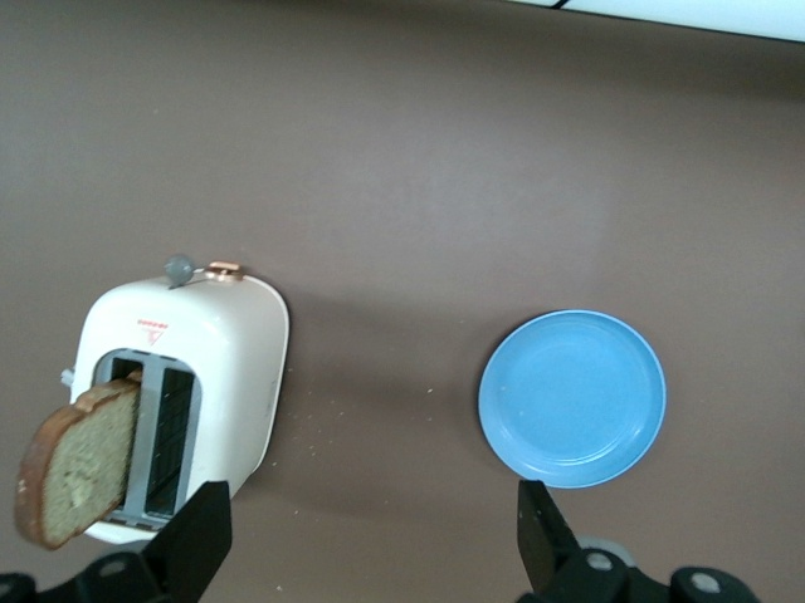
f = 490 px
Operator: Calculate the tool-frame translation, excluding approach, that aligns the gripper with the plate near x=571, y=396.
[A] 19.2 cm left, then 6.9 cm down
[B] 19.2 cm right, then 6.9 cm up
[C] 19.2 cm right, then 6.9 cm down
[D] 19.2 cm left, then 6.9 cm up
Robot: C
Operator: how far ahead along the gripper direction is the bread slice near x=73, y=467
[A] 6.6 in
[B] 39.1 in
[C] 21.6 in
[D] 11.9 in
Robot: A
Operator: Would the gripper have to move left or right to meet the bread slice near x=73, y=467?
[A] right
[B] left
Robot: B
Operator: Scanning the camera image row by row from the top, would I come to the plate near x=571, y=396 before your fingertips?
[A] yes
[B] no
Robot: A
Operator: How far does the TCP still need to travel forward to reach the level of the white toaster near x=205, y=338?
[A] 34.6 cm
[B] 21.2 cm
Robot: B
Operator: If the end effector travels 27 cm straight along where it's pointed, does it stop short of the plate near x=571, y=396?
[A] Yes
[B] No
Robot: A
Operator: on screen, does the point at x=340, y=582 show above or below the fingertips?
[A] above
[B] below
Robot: B
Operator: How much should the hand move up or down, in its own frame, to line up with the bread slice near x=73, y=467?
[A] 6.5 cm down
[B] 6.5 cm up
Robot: A
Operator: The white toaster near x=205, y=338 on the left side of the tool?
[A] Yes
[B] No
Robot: A
